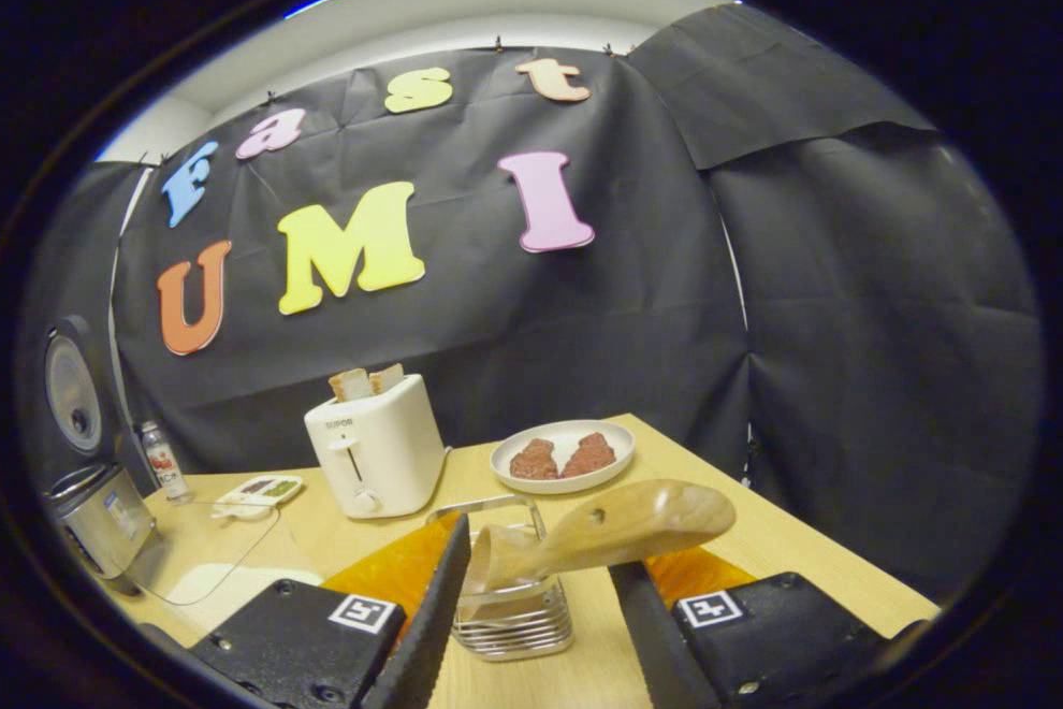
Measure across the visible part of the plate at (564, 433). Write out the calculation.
True size ≈ 20.1 cm
Edges: (492, 467), (634, 448)
Size in the image = √((634 − 492)² + (467 − 448)²) = 143 px
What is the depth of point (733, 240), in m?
0.688
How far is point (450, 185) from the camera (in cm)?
67.5
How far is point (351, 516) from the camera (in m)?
0.380
